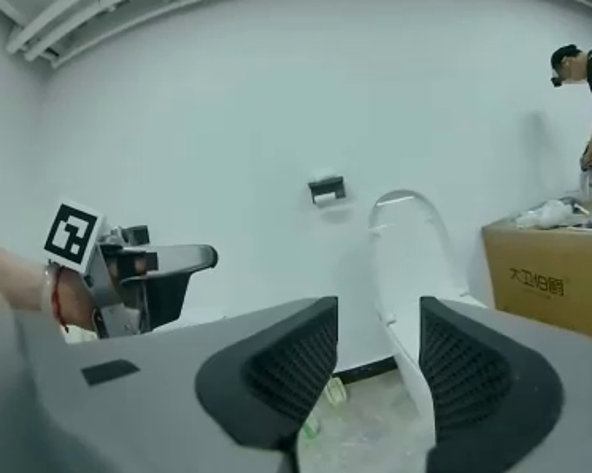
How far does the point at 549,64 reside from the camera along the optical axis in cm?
85.7

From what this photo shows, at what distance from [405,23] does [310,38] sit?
65.2 centimetres

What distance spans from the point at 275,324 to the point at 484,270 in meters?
1.50

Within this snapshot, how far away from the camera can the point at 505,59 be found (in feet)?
3.09

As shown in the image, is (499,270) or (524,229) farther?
(499,270)

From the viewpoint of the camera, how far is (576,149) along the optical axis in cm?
91.0

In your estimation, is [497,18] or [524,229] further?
[497,18]

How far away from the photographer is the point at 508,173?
3.417ft

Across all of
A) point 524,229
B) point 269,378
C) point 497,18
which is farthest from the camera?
point 497,18

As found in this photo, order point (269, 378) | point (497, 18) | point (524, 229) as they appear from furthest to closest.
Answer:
point (497, 18) > point (524, 229) > point (269, 378)

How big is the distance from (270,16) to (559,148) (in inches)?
88.39

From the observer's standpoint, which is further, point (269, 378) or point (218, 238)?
point (218, 238)

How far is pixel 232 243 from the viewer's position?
4.322 feet

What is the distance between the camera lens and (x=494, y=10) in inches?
35.22

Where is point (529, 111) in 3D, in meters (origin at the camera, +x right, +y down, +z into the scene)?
(1.535, -0.800, 0.960)

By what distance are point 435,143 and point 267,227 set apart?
40.55 inches

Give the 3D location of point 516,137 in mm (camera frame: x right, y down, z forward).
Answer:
(1372, -590, 1003)

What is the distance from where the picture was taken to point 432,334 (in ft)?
0.30

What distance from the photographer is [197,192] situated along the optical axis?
1326 millimetres

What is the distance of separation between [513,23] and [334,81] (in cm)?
166.1

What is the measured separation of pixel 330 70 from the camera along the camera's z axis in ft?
3.80

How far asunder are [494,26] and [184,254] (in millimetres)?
2252

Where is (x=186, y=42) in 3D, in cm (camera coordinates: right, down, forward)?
(-80.8, -117.4, 127.8)
